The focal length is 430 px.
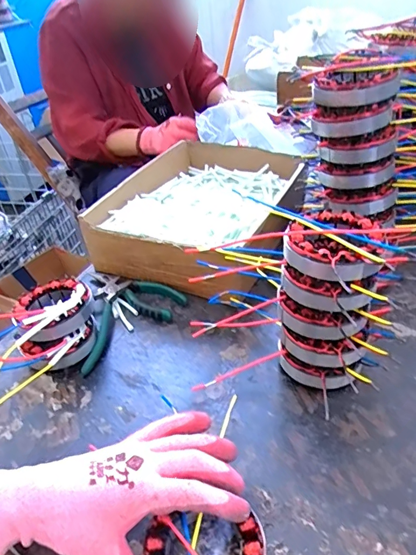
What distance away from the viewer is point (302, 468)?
0.380 meters

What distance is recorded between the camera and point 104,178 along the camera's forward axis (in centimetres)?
104.3

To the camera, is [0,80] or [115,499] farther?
[0,80]

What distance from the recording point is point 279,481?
37.3 cm

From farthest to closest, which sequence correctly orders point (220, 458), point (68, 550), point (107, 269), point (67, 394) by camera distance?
point (107, 269) > point (67, 394) > point (220, 458) > point (68, 550)

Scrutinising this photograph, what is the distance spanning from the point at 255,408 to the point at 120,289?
240 mm

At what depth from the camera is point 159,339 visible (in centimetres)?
51.8

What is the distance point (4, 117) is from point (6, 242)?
0.339 meters

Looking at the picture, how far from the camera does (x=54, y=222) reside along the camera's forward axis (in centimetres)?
133.8

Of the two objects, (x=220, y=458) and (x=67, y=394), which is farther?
(x=67, y=394)

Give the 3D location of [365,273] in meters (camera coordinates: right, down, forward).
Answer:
(0.131, -0.003, 0.361)

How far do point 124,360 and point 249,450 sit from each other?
17.6cm

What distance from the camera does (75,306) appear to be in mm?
469

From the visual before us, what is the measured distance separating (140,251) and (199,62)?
2.457 ft

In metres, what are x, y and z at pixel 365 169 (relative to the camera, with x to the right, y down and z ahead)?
(0.178, -0.122, 0.490)

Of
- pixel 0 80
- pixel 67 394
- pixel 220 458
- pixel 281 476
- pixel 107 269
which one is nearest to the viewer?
pixel 220 458

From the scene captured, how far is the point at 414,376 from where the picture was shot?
17.72 inches

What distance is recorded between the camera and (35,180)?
132.2 cm

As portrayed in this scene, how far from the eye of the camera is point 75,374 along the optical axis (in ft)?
1.583

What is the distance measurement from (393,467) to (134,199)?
0.481 meters

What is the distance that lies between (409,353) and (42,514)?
386 millimetres

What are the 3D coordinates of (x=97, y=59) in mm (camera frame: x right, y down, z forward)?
(-255, -506, 1004)

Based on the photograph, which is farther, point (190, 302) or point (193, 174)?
point (193, 174)
